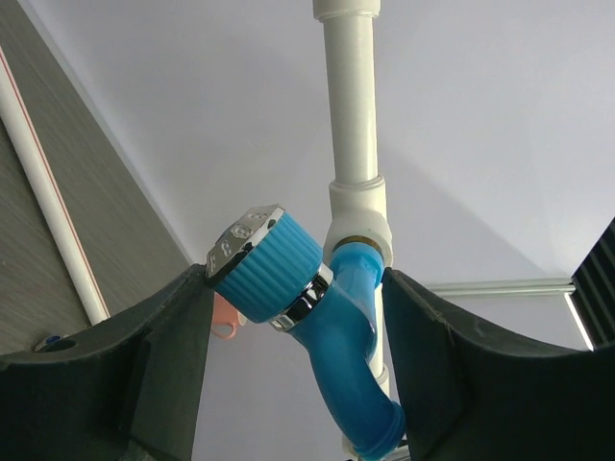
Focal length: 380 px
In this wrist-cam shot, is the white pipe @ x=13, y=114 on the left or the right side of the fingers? My answer: left.
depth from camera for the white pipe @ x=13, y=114 Its depth is about 40.6 centimeters.
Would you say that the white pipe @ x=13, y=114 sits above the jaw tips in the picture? Yes.
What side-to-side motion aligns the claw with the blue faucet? 1.0 centimeters left, roughly.
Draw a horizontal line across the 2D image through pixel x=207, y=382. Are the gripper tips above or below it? The gripper tips appear above pixel x=207, y=382 in the 2D image.
